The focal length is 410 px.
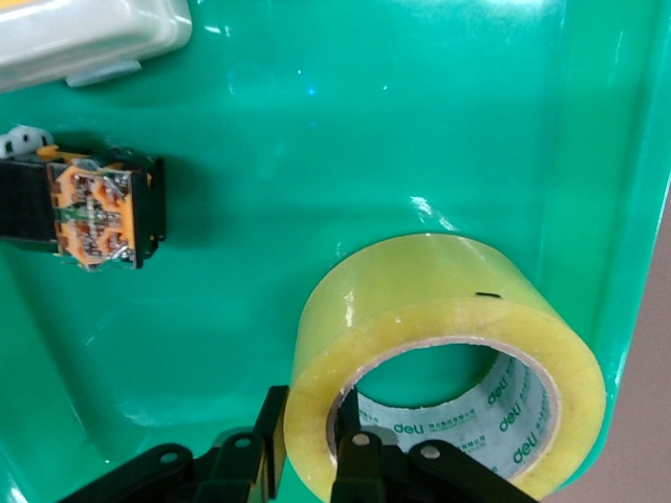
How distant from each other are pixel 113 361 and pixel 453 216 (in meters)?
0.157

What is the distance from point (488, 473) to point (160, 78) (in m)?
0.151

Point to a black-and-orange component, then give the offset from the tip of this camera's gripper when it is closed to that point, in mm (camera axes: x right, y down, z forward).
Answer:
(94, 210), offset (-63, -76, -43)

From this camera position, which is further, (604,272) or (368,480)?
(604,272)

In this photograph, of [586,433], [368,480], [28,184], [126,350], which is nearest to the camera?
[368,480]

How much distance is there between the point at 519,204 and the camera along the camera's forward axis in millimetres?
156

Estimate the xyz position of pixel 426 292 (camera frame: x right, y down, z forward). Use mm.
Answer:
(26, 11, 120)

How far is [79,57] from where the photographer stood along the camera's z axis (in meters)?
0.110

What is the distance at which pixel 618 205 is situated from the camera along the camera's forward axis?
137 millimetres

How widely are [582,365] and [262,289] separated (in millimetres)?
116

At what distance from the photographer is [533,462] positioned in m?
0.144

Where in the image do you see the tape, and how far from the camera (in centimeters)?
[420, 304], 11.7 centimeters

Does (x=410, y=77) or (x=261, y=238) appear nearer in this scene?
(x=410, y=77)

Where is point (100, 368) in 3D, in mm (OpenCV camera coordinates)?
(-105, 50, 178)

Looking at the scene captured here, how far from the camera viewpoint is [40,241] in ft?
0.403

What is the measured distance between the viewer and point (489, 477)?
0.098m

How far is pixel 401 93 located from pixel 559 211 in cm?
7.6

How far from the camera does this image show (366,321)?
0.120 m

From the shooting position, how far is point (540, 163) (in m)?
0.150
